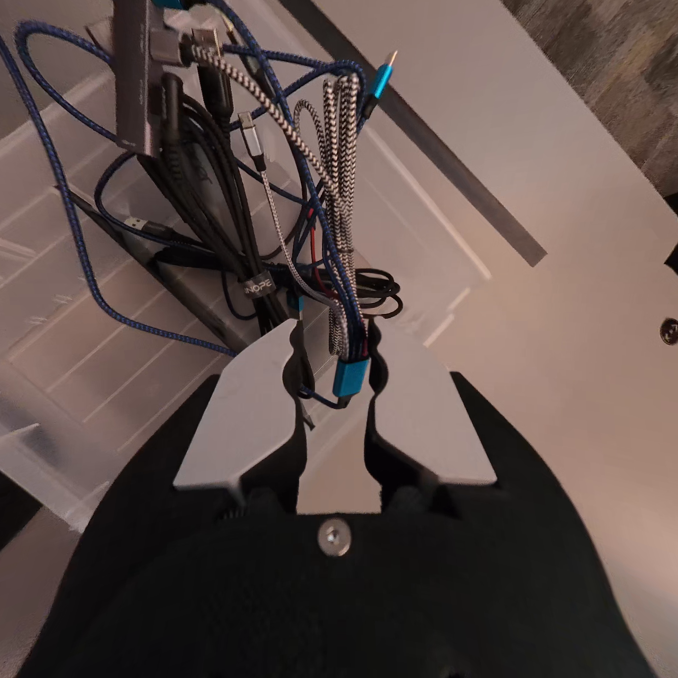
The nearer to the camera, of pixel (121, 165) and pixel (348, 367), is pixel (348, 367).
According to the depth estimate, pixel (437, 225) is 17.1 cm from the camera.
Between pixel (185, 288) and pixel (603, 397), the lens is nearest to pixel (185, 288).
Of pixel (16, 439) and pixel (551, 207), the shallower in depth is pixel (16, 439).
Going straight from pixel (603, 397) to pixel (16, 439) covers 52.9 cm.
